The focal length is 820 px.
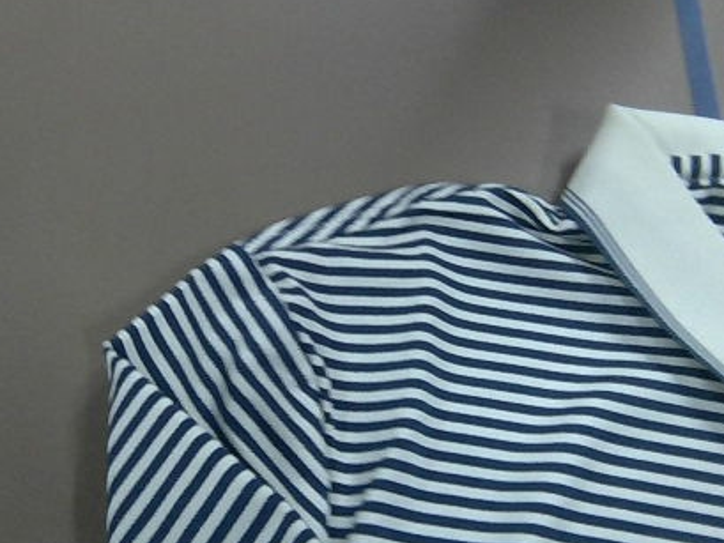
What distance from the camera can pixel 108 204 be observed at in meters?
0.266

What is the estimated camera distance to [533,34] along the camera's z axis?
1.067ft

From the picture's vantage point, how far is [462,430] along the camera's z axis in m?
0.250

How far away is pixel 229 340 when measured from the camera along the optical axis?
0.244m

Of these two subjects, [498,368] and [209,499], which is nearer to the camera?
[209,499]

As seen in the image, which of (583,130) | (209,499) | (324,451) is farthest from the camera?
(583,130)

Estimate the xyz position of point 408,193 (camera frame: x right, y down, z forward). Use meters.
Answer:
(0.015, -0.026, 0.279)

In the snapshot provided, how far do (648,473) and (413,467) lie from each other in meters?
0.071

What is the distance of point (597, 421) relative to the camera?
254mm

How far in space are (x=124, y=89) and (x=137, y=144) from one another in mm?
24

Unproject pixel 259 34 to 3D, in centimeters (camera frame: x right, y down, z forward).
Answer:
(-3.8, -8.8, 30.6)

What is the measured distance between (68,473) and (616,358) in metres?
0.172

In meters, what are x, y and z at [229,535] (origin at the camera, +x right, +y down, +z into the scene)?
(-0.033, 0.067, 0.204)

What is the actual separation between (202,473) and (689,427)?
150mm

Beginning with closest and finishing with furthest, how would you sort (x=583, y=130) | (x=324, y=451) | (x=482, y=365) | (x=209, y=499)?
(x=209, y=499) → (x=324, y=451) → (x=482, y=365) → (x=583, y=130)

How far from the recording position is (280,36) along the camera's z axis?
12.08 inches

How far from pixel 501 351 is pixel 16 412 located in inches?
5.86

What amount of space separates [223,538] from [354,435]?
0.054 meters

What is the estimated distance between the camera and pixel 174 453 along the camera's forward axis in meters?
0.217

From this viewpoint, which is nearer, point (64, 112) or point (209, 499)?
point (209, 499)

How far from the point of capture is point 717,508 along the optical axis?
251mm

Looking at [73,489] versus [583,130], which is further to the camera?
[583,130]

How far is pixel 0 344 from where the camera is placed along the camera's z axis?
0.240m
